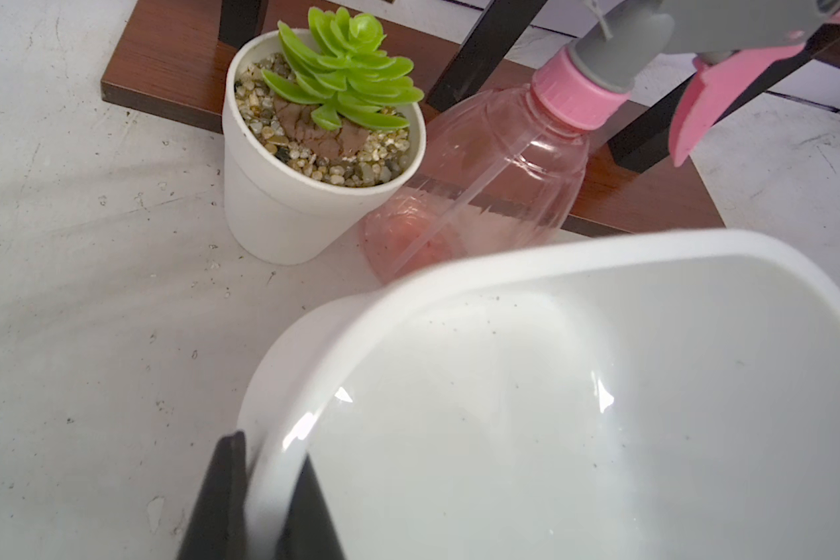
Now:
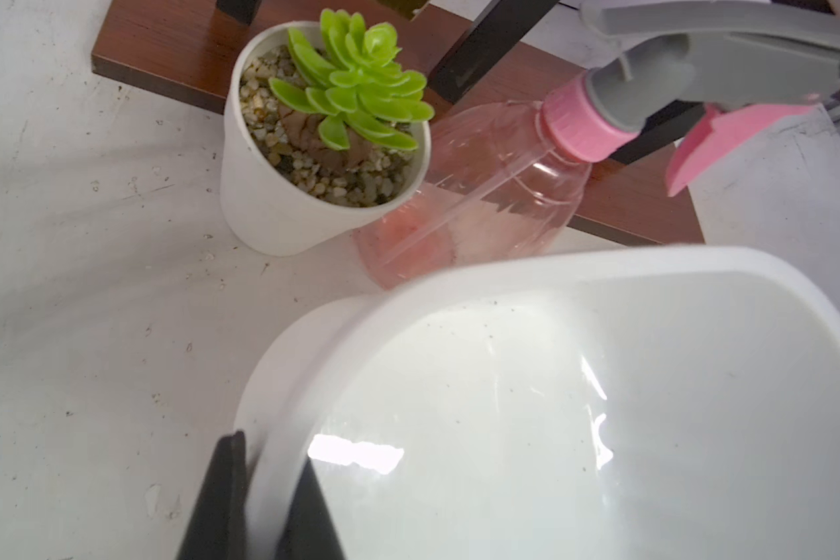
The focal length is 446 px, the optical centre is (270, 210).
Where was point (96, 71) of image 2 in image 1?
[105, 99]
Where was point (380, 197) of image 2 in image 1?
[378, 182]
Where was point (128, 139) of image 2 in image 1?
[135, 158]
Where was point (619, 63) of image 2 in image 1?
[599, 27]
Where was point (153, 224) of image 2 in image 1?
[158, 235]
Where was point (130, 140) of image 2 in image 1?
[136, 158]
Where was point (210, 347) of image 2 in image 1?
[216, 354]
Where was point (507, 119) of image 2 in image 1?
[499, 103]
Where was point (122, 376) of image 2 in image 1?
[125, 383]
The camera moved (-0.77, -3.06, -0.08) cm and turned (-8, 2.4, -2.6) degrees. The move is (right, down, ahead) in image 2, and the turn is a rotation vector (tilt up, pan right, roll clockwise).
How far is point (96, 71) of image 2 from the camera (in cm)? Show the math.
Same point in image 1: (105, 99)
Lens distortion: small, but non-square pixels can throw off triangulation
Depth ≈ 25.8 cm
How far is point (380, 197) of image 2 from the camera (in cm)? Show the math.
Same point in image 1: (378, 182)
Lens distortion: small
With the camera's turn undone = (378, 182) rotated by (8, -2.4, 2.6) degrees = (363, 124)
Parallax in y = 124 − 197 = -73 px
Pixels from centre = 124 − 210 = -86 px
Depth = (focal length × move down − pixels from centre × move ahead) ÷ parallax = (446 × (-3.06) − (-86) × (-0.08)) ÷ (-73) = (-1364.76 − 6.88) ÷ (-73) = -1371.64 ÷ (-73) = 18.8 cm
